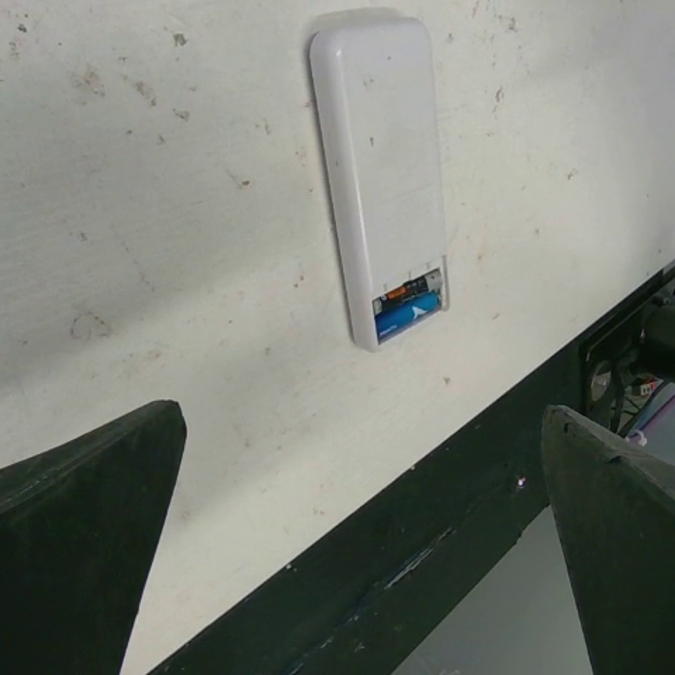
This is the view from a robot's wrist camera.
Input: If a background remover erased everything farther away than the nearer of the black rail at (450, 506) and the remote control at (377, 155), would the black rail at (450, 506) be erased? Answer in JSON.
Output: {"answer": "yes"}
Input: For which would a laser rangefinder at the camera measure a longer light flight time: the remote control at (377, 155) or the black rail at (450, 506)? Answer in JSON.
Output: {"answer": "the black rail"}
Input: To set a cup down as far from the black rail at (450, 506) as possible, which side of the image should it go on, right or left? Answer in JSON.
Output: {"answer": "left"}
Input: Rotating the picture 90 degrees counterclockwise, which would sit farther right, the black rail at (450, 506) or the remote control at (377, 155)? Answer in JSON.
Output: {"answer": "the black rail"}
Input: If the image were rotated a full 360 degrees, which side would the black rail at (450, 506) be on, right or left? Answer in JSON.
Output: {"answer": "right"}
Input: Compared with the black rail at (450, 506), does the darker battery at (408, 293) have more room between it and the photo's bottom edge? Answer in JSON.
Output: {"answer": "yes"}
